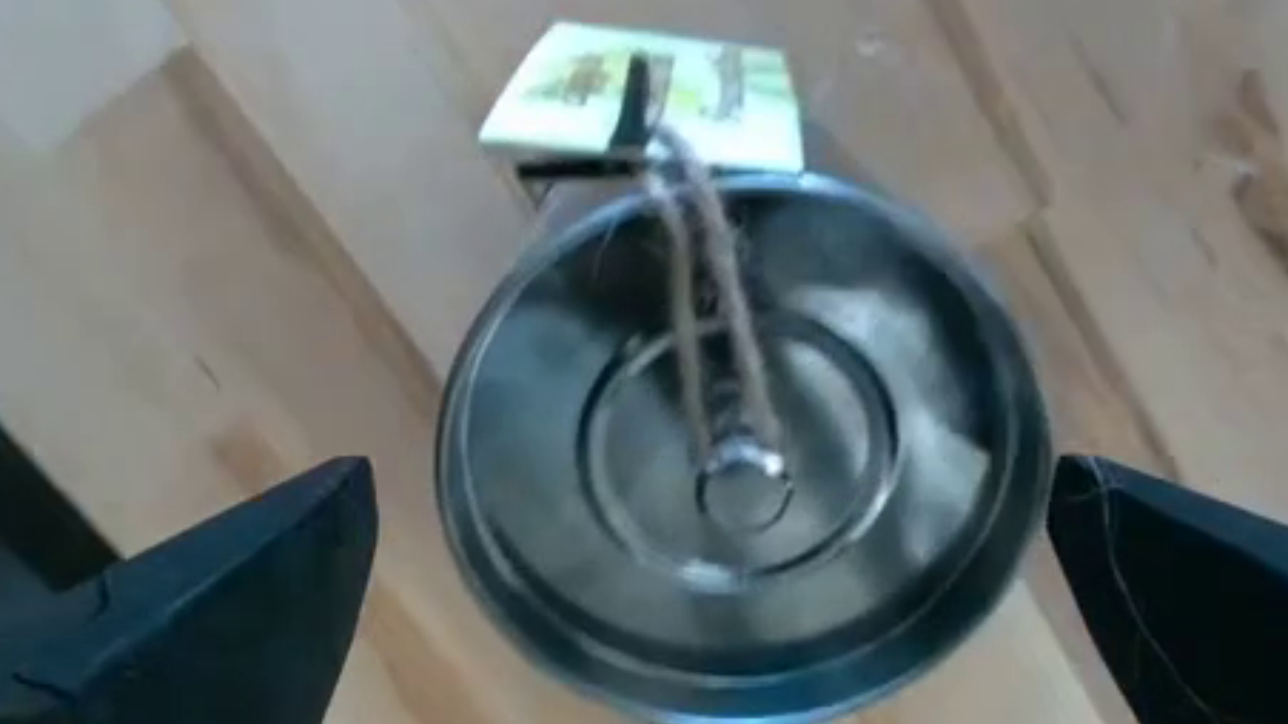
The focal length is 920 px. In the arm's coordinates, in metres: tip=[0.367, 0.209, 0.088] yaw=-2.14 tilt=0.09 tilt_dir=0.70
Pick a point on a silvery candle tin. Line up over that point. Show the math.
Silvery candle tin: at (739, 437)
Spot straight below the gripper: (734, 479)
Error right in the image ≈ 0.000 m
Error up in the image ≈ 0.006 m
Image right, in the arm's axes = (cos(yaw), sin(yaw)) = (cos(-2.14), sin(-2.14)) = (-0.539, -0.842)
Image up, in the arm's axes = (-sin(yaw), cos(yaw)) = (0.842, -0.539)
Move = error right × image right + error up × image up = 0.000 × (-0.539, -0.842) + 0.006 × (0.842, -0.539) = (0.005, -0.003) m
New position = tip + move = (0.367, 0.209) + (0.005, -0.003) = (0.372, 0.206) m
Distance to move = √(0.005² + (-0.003)²) = 0.006 m
Lined up before the move (within 0.02 m)? 0.006 < 0.02, so yes
